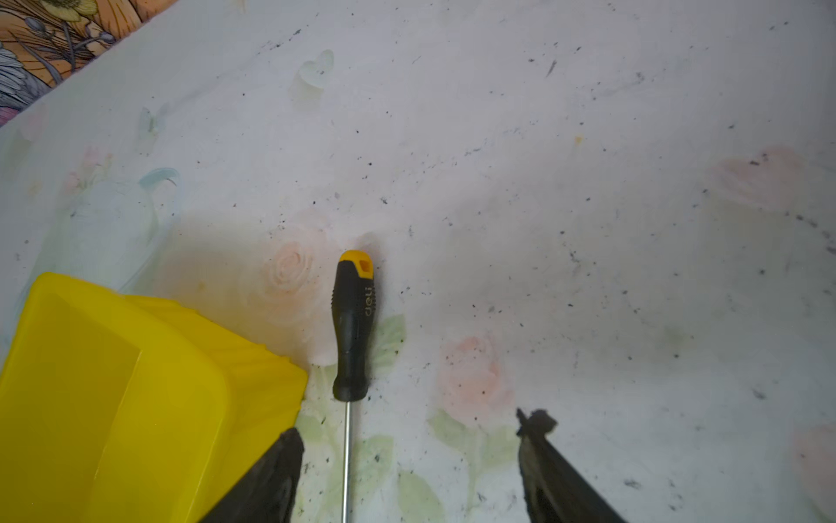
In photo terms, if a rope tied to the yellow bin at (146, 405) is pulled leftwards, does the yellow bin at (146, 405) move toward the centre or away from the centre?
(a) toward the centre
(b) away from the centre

(b) away from the centre

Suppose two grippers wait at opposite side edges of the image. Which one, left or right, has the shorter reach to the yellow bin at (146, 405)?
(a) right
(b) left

(b) left

